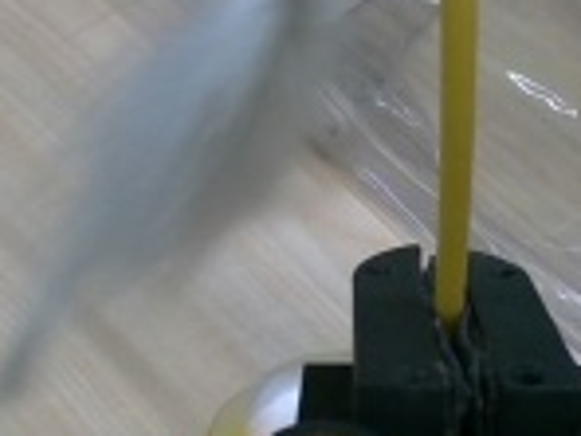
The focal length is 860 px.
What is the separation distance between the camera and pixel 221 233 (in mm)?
299

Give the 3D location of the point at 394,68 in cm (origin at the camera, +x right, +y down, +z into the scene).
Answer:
(4.4, -6.2, 35.9)

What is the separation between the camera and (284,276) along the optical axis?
298 millimetres

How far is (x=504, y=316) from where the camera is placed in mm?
91

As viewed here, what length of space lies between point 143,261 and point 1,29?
121 millimetres

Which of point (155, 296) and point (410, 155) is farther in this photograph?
point (410, 155)

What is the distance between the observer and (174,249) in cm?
29.6

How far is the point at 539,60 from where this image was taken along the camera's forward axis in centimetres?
37.4

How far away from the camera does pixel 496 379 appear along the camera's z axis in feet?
0.256

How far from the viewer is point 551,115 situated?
356mm

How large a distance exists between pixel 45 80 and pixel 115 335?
0.372 ft

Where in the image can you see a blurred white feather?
[198,123]

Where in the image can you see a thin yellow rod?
(457, 49)

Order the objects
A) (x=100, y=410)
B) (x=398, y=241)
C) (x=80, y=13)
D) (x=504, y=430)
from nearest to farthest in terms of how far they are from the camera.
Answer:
(x=504, y=430) → (x=100, y=410) → (x=398, y=241) → (x=80, y=13)

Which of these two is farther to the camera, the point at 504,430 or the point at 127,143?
the point at 127,143

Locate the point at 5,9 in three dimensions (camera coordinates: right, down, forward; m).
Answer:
(-0.112, -0.083, 0.355)

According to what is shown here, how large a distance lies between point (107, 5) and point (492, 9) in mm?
169

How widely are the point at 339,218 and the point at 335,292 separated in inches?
1.26

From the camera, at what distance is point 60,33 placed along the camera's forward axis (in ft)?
1.153
